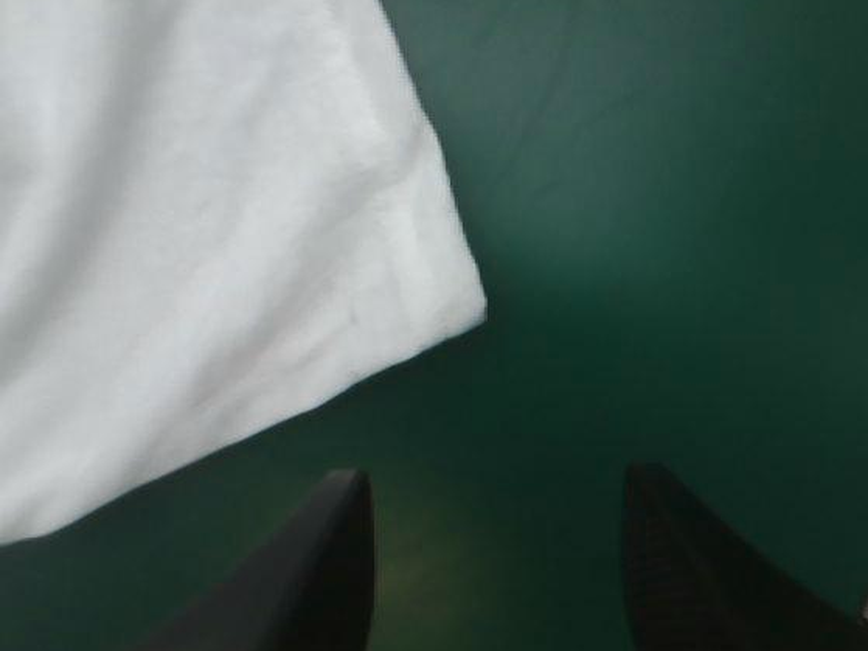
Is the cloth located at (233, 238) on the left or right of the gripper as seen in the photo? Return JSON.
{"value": "left"}
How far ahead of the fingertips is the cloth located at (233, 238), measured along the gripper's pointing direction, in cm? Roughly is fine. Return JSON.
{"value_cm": 9}
